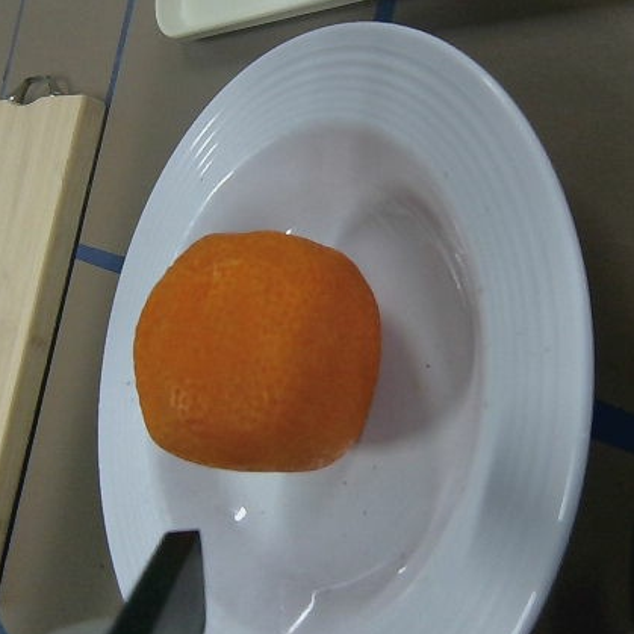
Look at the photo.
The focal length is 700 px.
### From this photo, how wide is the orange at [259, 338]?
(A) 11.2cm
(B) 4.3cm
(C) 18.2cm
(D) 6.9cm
D

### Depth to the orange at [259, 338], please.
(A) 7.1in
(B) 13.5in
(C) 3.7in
A

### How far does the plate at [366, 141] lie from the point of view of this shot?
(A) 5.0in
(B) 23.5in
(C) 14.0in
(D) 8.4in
D

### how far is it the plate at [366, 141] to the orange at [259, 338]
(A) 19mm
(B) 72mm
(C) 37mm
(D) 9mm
B

